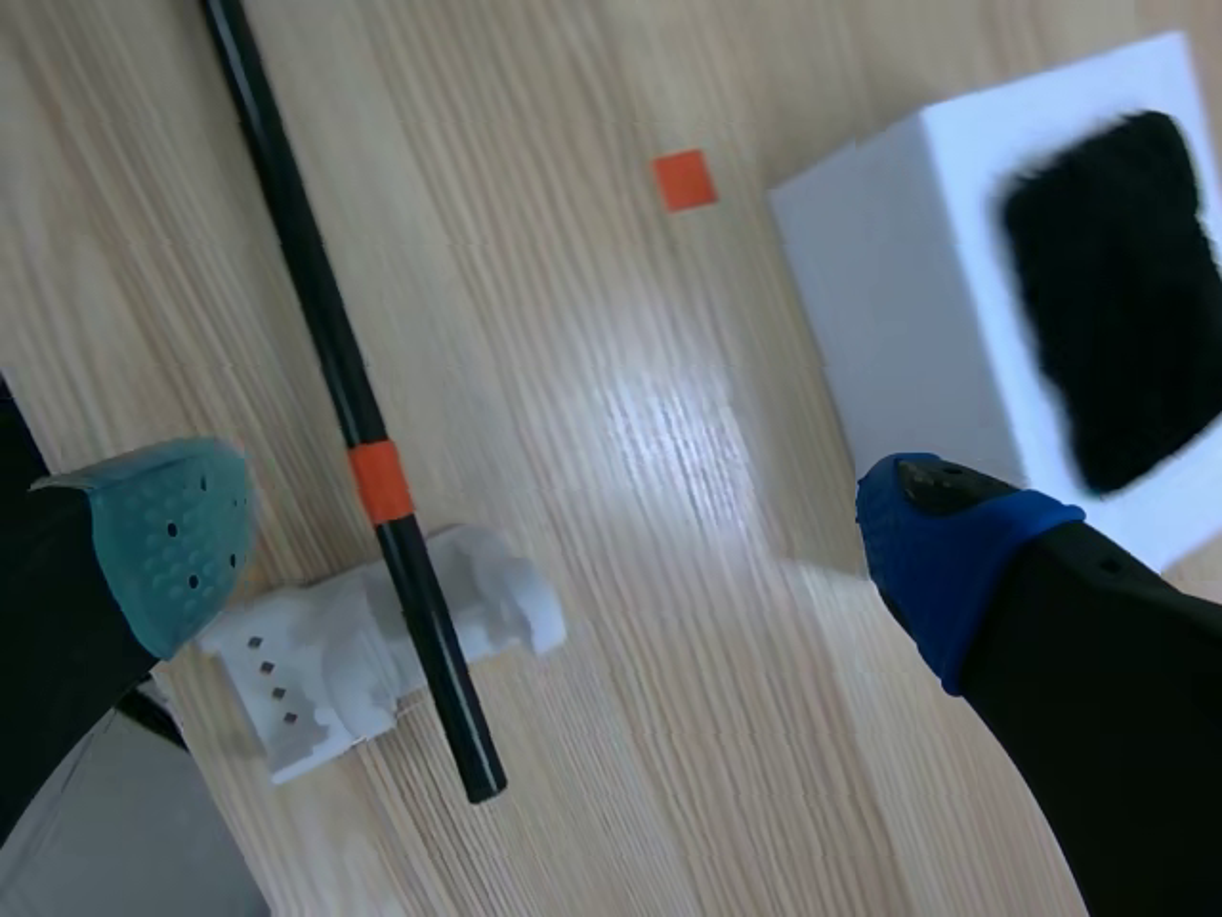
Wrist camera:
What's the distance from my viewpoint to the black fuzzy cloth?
0.207 meters
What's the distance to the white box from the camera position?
0.217 meters
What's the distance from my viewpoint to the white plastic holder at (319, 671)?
0.191 meters
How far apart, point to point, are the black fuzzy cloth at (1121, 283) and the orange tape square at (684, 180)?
0.136 meters
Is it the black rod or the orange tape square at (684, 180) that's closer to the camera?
The black rod
